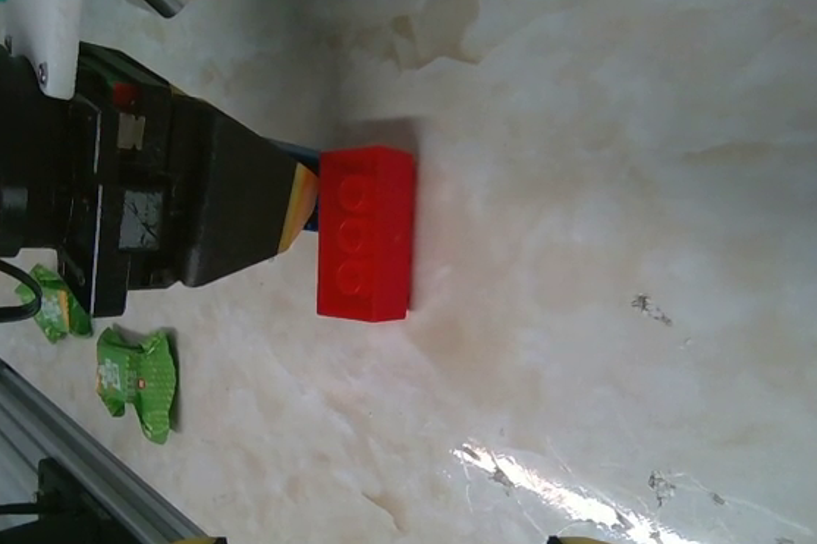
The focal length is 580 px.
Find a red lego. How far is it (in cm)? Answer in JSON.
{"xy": [367, 184], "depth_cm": 21.2}
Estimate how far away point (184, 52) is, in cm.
31.7
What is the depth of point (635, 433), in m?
0.18
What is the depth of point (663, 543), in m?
0.18
